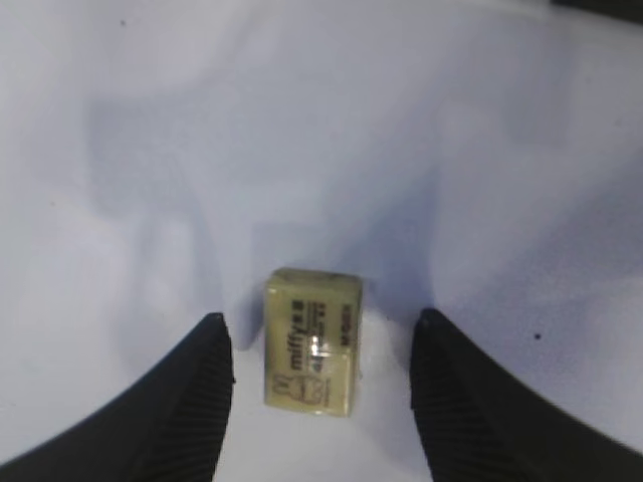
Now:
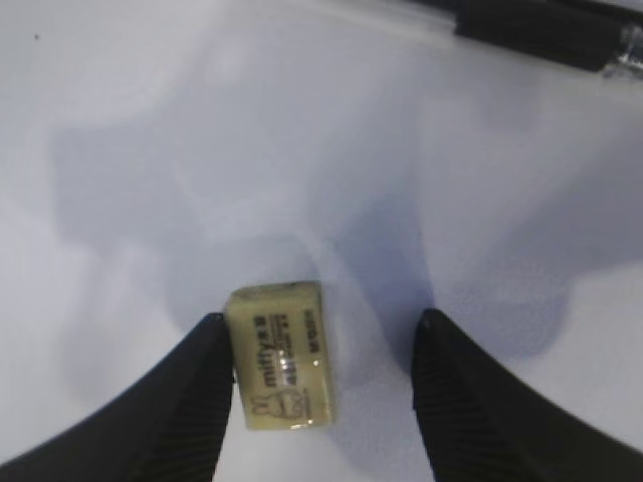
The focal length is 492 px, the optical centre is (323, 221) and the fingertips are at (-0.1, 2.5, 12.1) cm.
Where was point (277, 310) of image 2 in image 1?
[317, 299]
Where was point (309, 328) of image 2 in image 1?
[345, 322]
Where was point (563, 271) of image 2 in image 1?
out of view
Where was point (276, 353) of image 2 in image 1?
[307, 339]
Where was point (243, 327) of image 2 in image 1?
[280, 308]
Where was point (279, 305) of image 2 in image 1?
[319, 294]
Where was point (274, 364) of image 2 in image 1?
[303, 348]
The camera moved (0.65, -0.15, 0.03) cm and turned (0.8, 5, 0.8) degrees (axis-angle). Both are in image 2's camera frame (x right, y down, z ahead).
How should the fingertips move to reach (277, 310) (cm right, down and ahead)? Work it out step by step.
Match in image 1: (317, 299)
Lens distortion: small
Without the rotation = (317, 299) rotated by (-0.8, -5, -0.8) degrees = (275, 307)
Shift in y = 307 - 310 = -3 px, too small to triangulate
Estimated depth ≈ 11.2 cm
Right of the camera = (x - centre x) × depth / focal length = (277 - 323) × 11.2 / 492 = -1.0 cm
Down from the camera = (y - centre y) × depth / focal length = (310 - 221) × 11.2 / 492 = 2.0 cm
From the fingertips = (right, down, depth) - fingertips = (-1.0, 2.0, 11.2) - (-0.1, 2.5, 12.1) = (-0.9, -0.5, -0.9) cm
Would closing now pinch that exact spot? yes
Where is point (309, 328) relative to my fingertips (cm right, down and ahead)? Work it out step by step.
Match in image 1: (345, 322)
Lens distortion: small
Without the rotation = (345, 322) rotated by (-0.8, -5, -0.8) degrees = (304, 329)
Shift in x = 304 - 309 = -5 px, too small to triangulate
Estimated depth ≈ 11.2 cm
Right of the camera = (x - centre x) × depth / focal length = (309 - 323) × 11.2 / 492 = -0.3 cm
Down from the camera = (y - centre y) × depth / focal length = (328 - 221) × 11.2 / 492 = 2.4 cm
From the fingertips = (right, down, depth) - fingertips = (-0.3, 2.4, 11.2) - (-0.1, 2.5, 12.1) = (-0.2, -0.1, -0.9) cm
Would closing now pinch that exact spot? yes
